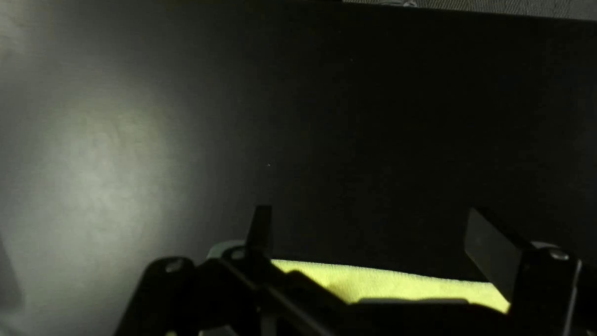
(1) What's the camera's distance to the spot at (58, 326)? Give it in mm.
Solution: about 520 mm
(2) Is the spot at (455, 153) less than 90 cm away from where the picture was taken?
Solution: yes
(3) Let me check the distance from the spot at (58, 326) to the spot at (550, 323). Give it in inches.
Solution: about 24.5 in
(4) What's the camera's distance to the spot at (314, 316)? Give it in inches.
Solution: about 3.2 in
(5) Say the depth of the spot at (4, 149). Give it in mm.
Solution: about 503 mm
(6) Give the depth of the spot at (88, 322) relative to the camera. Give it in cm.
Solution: about 51.4 cm
